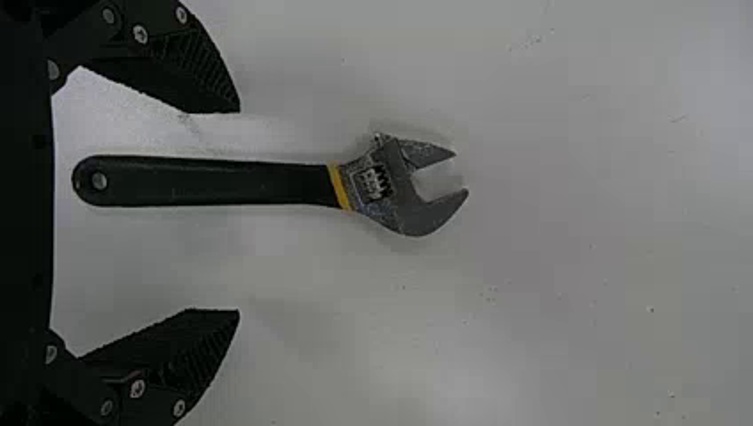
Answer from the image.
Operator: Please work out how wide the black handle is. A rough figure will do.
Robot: It's about 22 mm across.
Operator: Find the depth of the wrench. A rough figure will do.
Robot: 185 mm.
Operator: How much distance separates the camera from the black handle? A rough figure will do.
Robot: Around 186 mm.
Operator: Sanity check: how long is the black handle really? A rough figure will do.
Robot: close to 127 mm
